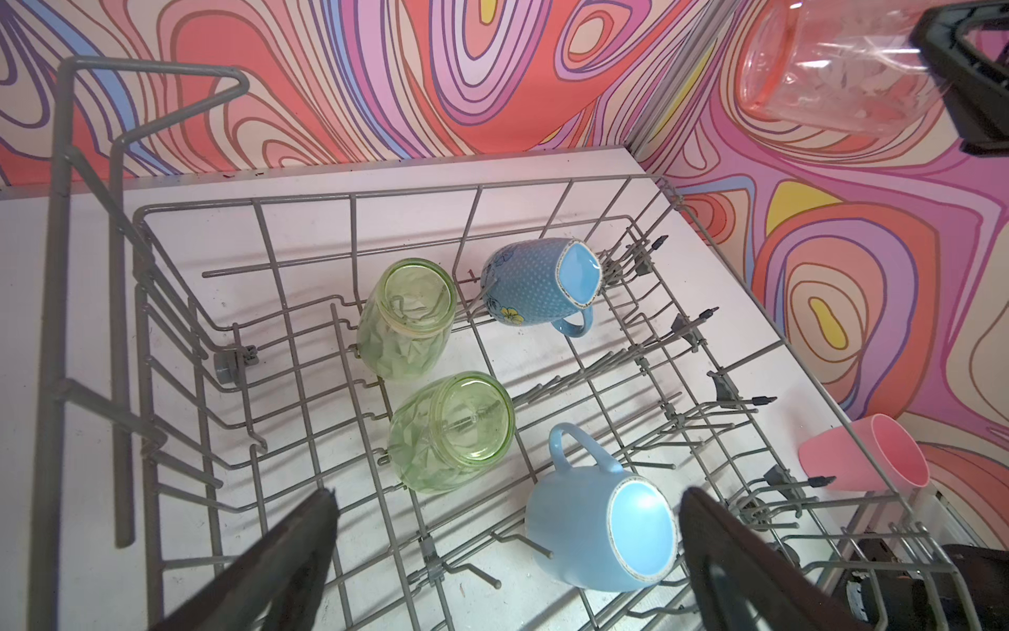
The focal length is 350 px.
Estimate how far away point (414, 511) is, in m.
0.317
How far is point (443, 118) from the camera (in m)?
0.558
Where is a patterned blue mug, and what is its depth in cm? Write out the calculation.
Location: (541, 277)
Edges: (532, 324), (548, 238)
Apparent span = sqrt((548 - 532)^2 + (324 - 238)^2) = 87 px
Real span: about 7.4 cm
Depth = focal length * real span / apparent span = 350 * 7.4 / 87 = 29.8 cm
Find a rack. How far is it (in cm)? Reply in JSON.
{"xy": [233, 388], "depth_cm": 31.1}
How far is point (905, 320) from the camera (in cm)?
54.7
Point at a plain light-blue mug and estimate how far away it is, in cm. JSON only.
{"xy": [600, 518], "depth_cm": 23.4}
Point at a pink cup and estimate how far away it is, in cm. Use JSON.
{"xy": [832, 454], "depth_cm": 46.5}
